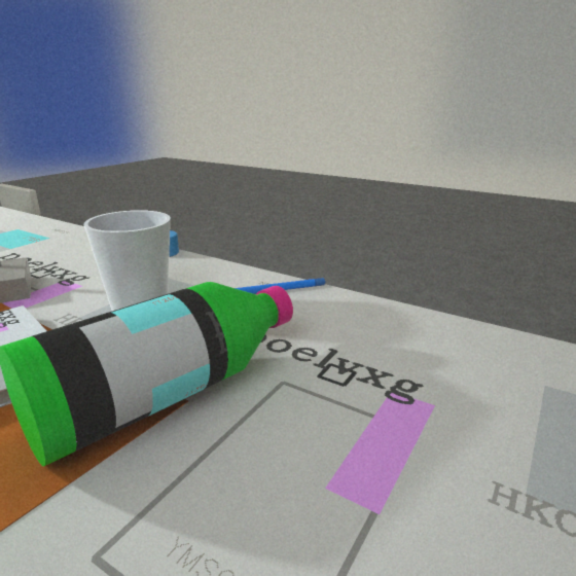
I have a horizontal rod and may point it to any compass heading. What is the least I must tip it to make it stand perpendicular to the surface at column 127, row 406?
7 degrees
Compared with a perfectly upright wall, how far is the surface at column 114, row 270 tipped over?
7 degrees
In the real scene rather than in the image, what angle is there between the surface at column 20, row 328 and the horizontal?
0 degrees
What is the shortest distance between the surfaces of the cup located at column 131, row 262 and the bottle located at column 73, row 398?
3 inches
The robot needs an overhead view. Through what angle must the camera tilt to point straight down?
66 degrees
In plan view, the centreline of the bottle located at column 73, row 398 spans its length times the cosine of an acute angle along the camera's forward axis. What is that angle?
47 degrees
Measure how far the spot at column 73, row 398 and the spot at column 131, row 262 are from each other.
7 inches
